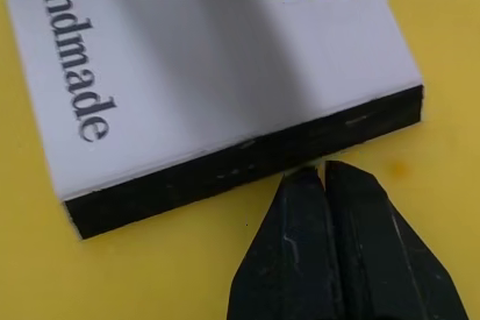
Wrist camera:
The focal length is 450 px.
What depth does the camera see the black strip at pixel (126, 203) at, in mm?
90
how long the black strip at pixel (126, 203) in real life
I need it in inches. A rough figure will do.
3
